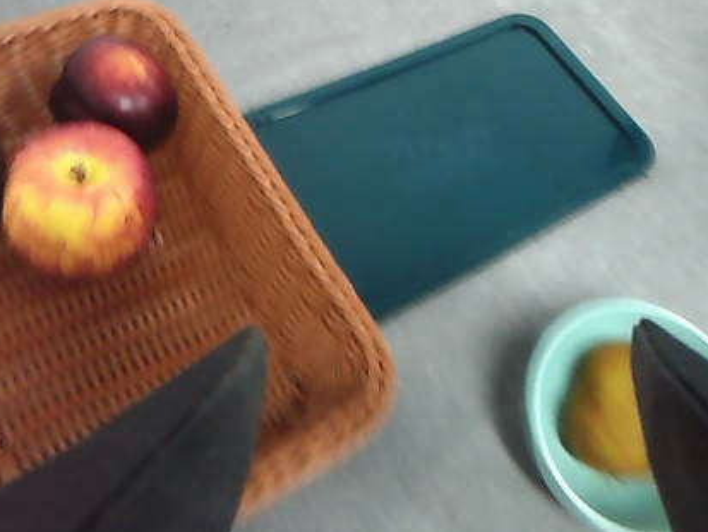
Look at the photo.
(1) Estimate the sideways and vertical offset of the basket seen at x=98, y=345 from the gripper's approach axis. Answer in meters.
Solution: left by 0.178 m, down by 0.154 m
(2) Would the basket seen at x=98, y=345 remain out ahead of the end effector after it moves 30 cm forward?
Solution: no
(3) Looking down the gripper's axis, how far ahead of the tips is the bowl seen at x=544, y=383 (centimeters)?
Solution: 24.7 cm
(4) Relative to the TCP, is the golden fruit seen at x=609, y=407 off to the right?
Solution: yes
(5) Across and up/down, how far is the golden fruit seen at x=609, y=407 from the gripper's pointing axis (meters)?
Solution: right by 0.079 m, down by 0.186 m
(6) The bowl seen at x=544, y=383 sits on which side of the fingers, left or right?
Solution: right
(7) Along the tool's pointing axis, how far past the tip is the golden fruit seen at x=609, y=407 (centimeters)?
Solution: 22.2 cm
